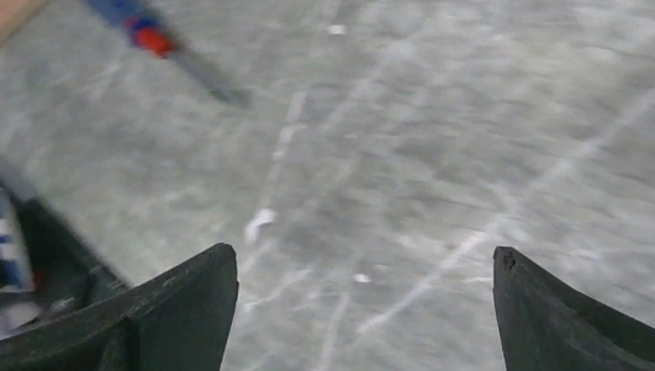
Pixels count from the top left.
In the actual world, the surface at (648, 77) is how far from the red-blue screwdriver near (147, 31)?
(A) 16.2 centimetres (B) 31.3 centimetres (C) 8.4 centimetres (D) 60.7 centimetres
(B) 31.3 centimetres

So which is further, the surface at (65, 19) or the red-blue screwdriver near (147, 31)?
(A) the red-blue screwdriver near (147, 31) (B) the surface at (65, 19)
(B) the surface at (65, 19)

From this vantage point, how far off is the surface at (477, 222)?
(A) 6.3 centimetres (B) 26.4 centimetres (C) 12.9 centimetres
(B) 26.4 centimetres

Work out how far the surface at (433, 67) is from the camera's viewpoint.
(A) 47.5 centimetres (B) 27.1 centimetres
(B) 27.1 centimetres

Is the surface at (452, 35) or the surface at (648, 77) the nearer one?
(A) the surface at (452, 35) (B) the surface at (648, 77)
(B) the surface at (648, 77)

